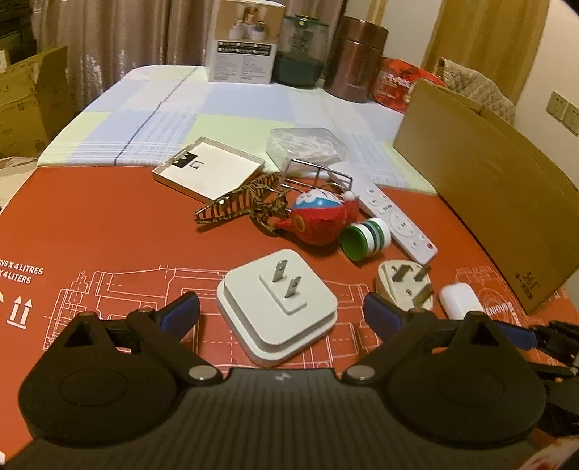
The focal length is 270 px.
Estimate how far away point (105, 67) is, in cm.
108.8
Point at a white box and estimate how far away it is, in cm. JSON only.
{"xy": [244, 30], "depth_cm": 41.4}
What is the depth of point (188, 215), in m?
0.227
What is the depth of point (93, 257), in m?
0.175
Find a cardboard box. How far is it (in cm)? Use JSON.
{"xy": [511, 196], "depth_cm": 22.2}
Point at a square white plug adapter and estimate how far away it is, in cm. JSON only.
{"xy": [276, 306], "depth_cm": 15.0}
